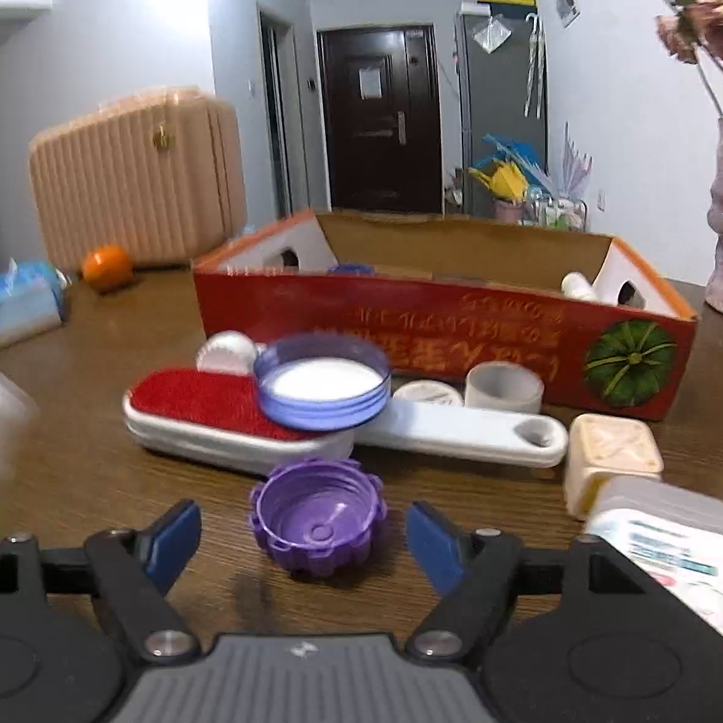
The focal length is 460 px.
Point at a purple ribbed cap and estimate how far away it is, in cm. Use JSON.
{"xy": [318, 515], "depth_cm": 18.3}
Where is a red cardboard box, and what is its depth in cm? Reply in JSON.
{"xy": [446, 326], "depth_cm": 25.3}
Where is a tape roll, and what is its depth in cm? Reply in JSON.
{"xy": [504, 388], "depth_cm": 23.7}
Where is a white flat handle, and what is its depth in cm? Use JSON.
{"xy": [464, 434], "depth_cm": 20.7}
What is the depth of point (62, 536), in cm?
19.5
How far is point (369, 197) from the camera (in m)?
4.477
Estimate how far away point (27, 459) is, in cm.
25.0
